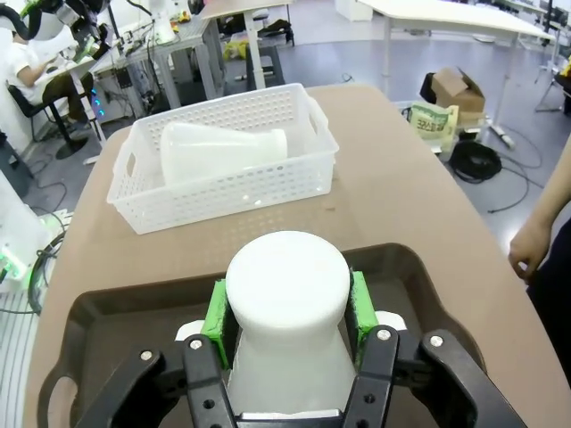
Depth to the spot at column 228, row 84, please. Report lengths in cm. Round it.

282

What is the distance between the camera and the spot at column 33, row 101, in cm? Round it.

201

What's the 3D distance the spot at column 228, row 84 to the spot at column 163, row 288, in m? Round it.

2.88

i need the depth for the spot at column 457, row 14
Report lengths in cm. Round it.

129

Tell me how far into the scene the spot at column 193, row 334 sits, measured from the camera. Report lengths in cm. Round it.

11

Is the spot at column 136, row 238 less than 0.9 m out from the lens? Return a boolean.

true

